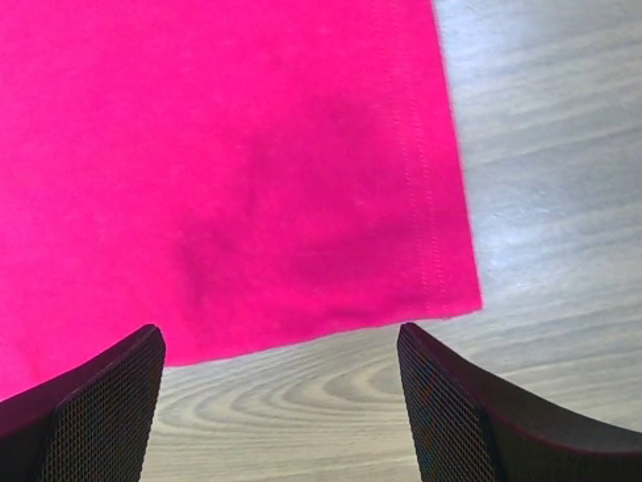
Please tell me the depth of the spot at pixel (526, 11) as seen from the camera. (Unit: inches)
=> around 7.7in
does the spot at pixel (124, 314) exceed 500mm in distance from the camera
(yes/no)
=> no
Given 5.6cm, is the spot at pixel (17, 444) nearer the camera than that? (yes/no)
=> no
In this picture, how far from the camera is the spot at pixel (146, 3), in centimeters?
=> around 20.1cm
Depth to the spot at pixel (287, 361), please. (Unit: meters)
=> around 0.238m
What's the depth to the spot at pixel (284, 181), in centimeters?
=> around 21.6cm
